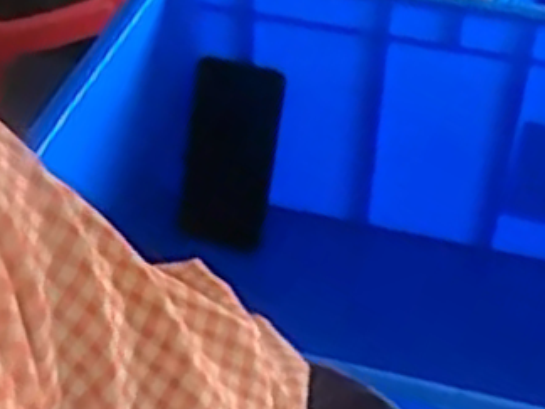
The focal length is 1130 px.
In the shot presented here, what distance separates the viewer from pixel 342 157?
1008mm

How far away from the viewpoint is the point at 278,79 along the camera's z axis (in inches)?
38.00

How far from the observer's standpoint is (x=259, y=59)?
0.973 metres

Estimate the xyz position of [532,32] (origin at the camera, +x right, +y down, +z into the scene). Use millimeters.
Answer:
(202, -133, 895)

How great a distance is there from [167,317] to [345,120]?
695 millimetres

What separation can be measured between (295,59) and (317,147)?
8.4cm

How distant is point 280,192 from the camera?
1021 millimetres

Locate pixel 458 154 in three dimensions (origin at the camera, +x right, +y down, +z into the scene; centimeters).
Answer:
(16.1, -4.3, 98.8)

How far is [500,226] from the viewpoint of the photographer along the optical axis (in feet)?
3.332

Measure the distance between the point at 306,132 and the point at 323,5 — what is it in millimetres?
119

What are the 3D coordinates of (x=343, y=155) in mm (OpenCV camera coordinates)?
(63, -43, 1008)

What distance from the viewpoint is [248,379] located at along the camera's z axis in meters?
0.325

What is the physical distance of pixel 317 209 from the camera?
1031 mm

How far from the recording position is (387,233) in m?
1.032

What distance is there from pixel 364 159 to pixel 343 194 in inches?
1.54

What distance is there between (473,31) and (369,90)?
0.105 m

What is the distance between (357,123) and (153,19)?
200 mm

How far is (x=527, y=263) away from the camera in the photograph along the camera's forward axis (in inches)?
40.28
